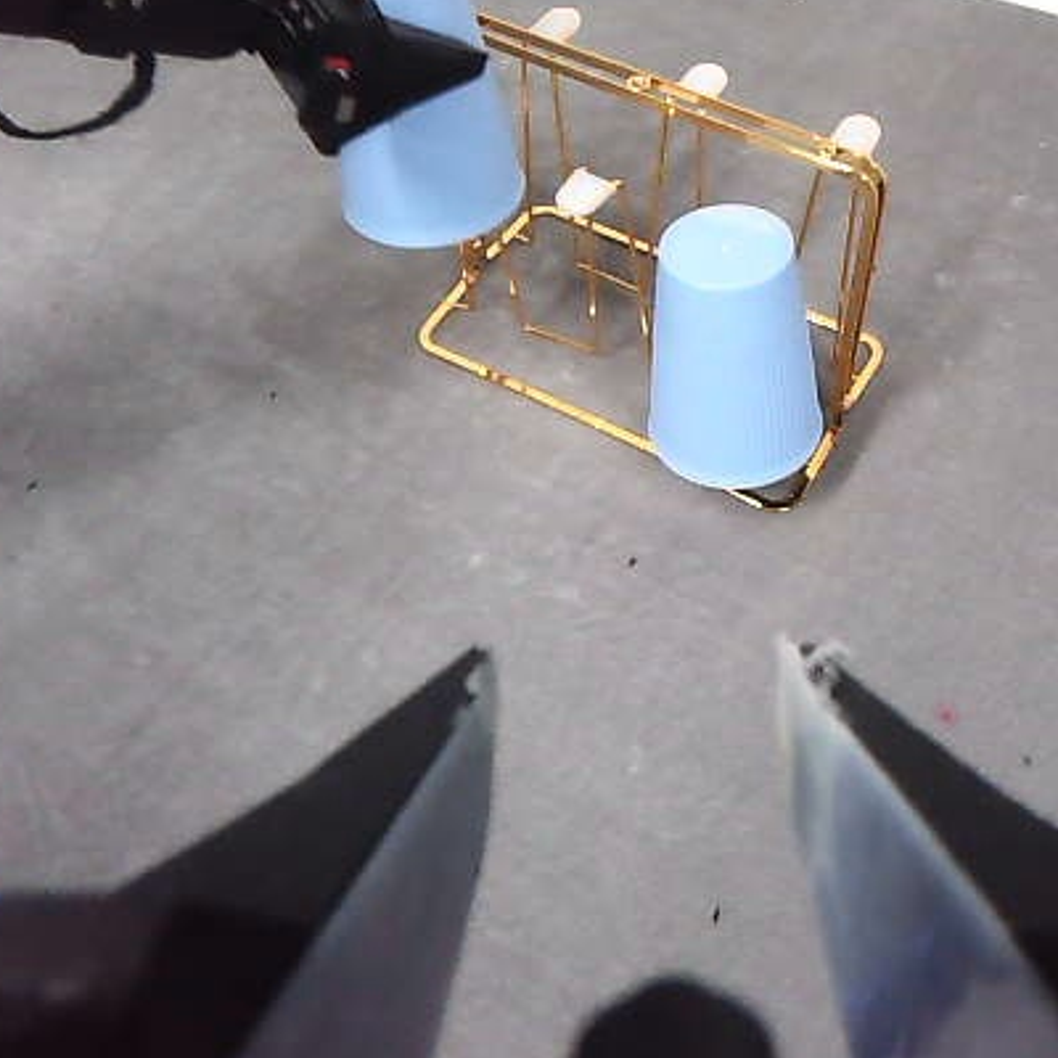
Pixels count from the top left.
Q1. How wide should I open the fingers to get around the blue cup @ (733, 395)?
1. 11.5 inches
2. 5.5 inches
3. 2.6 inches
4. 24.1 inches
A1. 3.

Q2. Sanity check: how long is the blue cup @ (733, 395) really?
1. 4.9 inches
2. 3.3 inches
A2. 1.

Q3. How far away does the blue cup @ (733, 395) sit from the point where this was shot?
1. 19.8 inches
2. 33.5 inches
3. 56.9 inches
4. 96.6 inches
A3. 1.

